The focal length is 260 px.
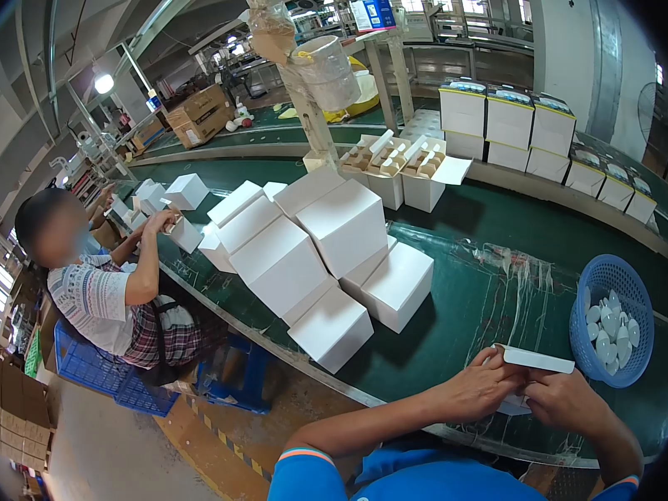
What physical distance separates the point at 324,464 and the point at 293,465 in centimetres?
3.9

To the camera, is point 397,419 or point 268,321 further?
point 268,321

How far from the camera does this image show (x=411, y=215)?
2.179ft

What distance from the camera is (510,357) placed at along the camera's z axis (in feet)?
0.779

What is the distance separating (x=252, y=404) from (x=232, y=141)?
5.576 feet

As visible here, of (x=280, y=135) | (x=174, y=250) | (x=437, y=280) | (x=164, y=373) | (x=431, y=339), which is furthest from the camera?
(x=280, y=135)

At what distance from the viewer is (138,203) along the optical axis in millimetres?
988

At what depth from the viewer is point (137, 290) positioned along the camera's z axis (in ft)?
1.505

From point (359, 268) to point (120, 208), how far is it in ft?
5.613

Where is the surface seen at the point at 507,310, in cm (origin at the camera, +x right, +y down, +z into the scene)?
(36.4, 12.1, 43.6)

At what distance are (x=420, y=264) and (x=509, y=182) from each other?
1.585 ft

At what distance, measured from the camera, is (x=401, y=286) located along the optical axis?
1.357 ft

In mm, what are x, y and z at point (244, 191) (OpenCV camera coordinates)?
(-189, -127, 511)

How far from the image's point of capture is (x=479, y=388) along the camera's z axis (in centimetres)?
25.5

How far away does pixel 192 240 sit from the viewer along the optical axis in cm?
83.9

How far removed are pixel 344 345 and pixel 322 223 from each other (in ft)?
0.700

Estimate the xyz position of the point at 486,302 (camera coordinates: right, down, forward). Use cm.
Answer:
(32.0, 10.7, 45.9)

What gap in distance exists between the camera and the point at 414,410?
0.266m

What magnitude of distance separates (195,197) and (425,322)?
3.421 feet

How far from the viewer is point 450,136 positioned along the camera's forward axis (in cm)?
63.2

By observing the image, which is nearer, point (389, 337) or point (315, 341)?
point (315, 341)

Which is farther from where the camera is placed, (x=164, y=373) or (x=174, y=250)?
(x=174, y=250)

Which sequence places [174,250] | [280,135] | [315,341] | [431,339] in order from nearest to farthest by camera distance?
1. [315,341]
2. [431,339]
3. [174,250]
4. [280,135]
